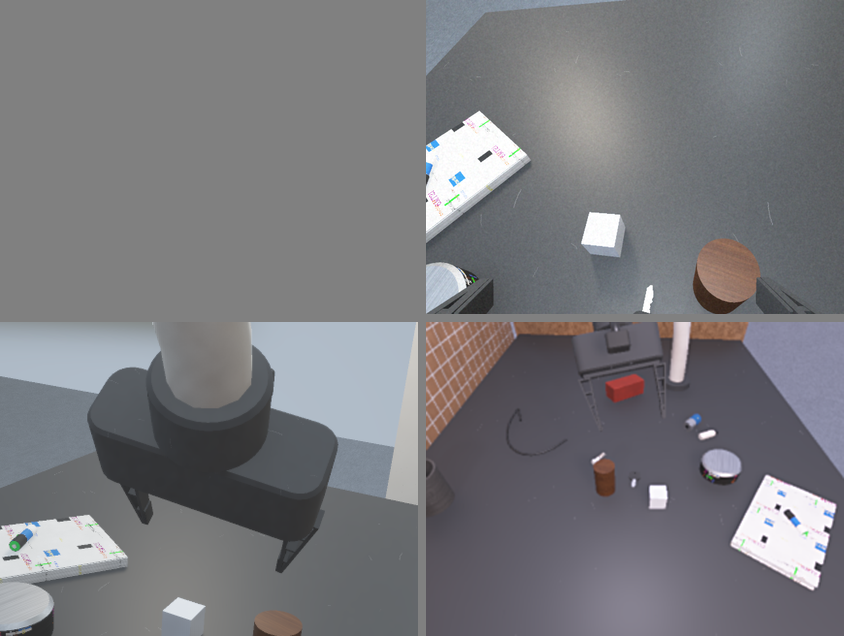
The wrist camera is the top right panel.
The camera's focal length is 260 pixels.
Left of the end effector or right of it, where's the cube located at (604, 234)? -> Left
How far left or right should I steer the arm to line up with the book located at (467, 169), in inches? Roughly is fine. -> 8 in left
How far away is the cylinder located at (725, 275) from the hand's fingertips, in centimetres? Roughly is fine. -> 9 cm
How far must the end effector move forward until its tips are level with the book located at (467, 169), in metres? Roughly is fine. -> 0.23 m
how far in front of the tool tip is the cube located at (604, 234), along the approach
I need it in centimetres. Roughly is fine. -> 13 cm
